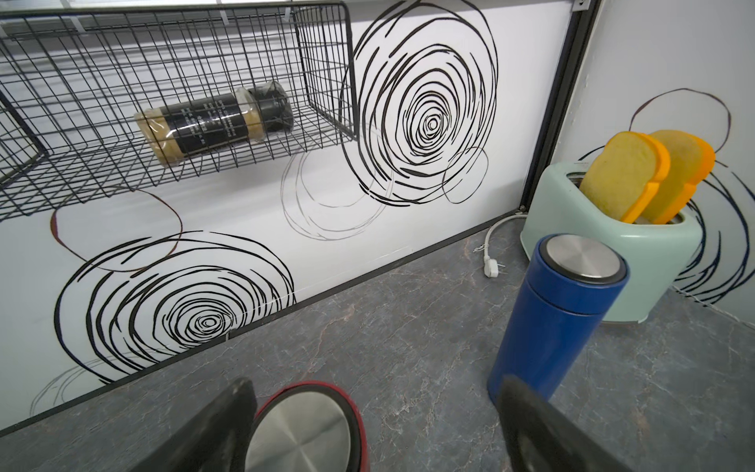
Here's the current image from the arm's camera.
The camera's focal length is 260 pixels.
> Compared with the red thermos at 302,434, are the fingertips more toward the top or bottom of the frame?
The fingertips are closer to the top edge than the red thermos at 302,434.
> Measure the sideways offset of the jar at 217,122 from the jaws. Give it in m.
The off-center distance of the jar at 217,122 from the gripper centerline is 0.121 meters to the left.
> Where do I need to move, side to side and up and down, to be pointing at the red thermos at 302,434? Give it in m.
Aiming the tool tip at the red thermos at 302,434 without moving forward requires 0.036 meters to the left and 0.053 meters down.
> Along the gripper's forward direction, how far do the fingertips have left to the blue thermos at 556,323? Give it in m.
Along where the gripper points, the separation between its tips and the blue thermos at 556,323 is 0.105 meters.
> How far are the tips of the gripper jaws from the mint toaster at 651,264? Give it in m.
The mint toaster at 651,264 is located 0.417 meters from the end effector's fingertips.
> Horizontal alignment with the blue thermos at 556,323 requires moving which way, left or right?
Horizontally, the blue thermos at 556,323 is offset from the gripper to the right.
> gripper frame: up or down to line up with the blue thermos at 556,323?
To aim directly at the blue thermos at 556,323, the end effector must shift, in its own frame, down.
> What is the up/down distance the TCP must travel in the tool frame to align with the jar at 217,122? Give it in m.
Measured in the wrist cam image, the jar at 217,122's vertical distance from the end effector's aim line is 0.071 meters up.
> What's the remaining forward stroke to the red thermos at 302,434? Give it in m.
The forward offset of the red thermos at 302,434 from the gripper's fingertips along the gripper's pointing direction is 0.014 meters.
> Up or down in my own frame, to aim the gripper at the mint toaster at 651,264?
For pointing at the mint toaster at 651,264, the required vertical shift in the gripper's frame is down.
